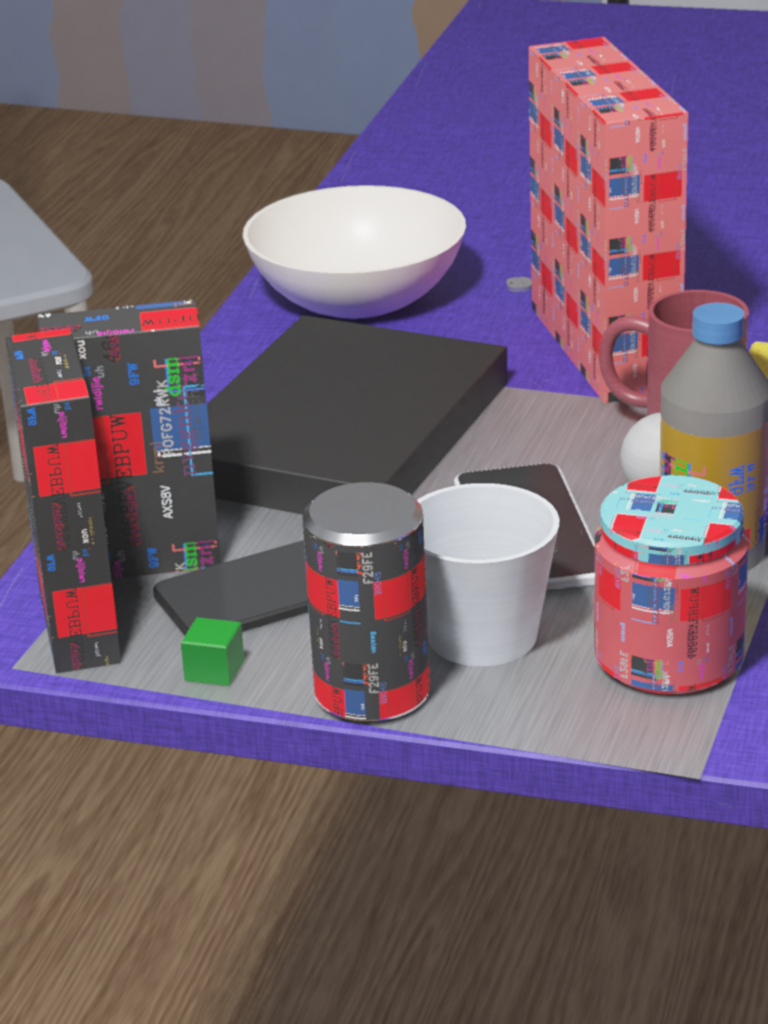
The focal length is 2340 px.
The distance between the lens and the cup at (491, 591) is 4.3 ft.
Relative to the camera, the bowl at (355, 244) sits at a depth of 6.1 ft.
Depth-wise, of the spot at pixel (129, 848) and the spot at pixel (291, 544), the nearer is the spot at pixel (291, 544).
Measured from the camera, the spot at pixel (518, 525) is 4.5 ft away.
The camera sees the box at (64, 499) at a depth of 4.3 ft.
The spot at pixel (654, 377) lies at roughly 5.1 ft from the camera.
In camera coordinates, the spot at pixel (166, 732) has a depth of 4.4 ft.
The range from the camera to the spot at pixel (472, 449) is 5.2 ft.
